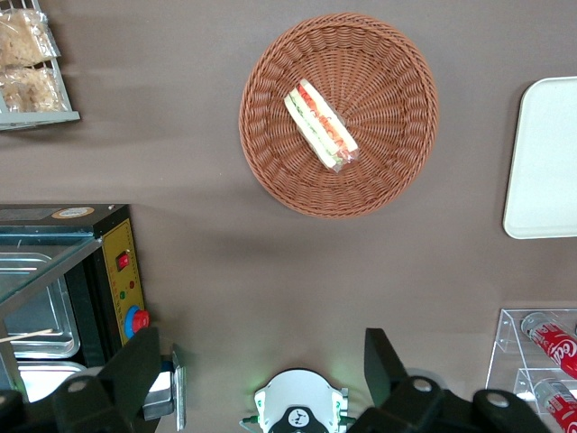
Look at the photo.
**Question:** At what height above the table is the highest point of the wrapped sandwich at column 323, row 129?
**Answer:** 13.1 cm

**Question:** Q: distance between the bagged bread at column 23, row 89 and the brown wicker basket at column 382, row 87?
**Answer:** 54.4 cm

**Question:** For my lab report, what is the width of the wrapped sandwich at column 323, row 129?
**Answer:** 5.4 cm

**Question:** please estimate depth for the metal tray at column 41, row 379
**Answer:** 56.6 cm

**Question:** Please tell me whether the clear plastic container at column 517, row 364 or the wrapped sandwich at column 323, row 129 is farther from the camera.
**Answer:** The clear plastic container

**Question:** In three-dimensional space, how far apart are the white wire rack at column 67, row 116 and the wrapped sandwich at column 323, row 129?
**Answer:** 40.2 cm

